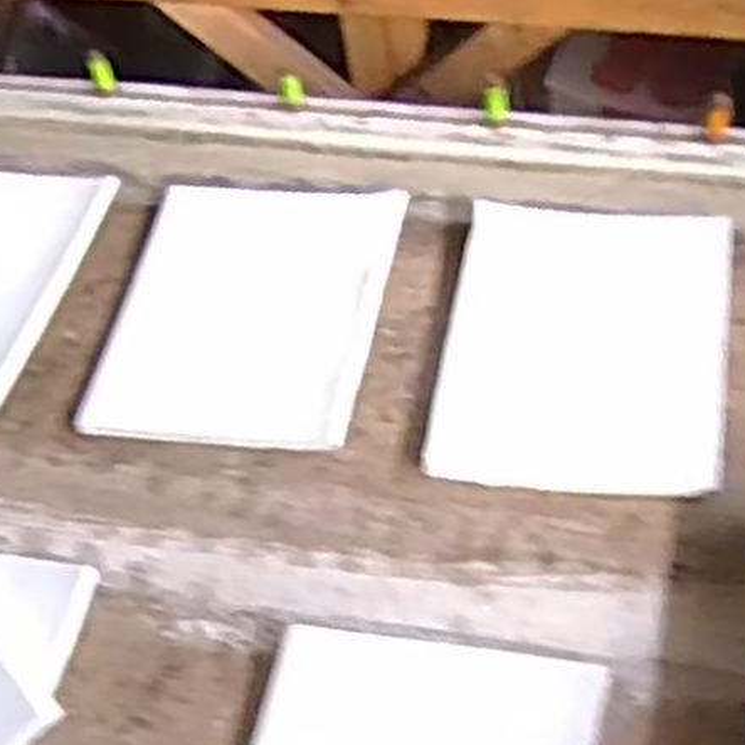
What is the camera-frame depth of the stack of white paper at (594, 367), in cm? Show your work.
Opposite edges: (441, 349), (729, 349)
True size across the view: about 23.1 cm
Size in pixels = 729 - 441 = 288 px
Focal length: about 1130 px
Distance = focal length * true size / size in pixels = 1130 * 23.1 / 288 = 90.6 cm
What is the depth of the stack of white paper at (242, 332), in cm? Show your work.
Opposite edges: (75, 428), (407, 196)
True size across the view: about 34.6 cm
Size in pixels = sqrt((407 - 75)^2 + (428 - 196)^2) = 405 px
Distance = focal length * true size / size in pixels = 1130 * 34.6 / 405 = 96.5 cm
